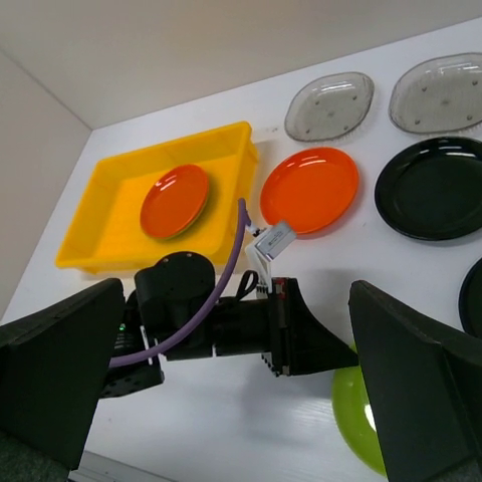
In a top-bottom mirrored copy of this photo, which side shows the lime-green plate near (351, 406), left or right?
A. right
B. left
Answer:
A.
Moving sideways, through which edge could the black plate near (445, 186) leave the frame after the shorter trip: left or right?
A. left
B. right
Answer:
B.
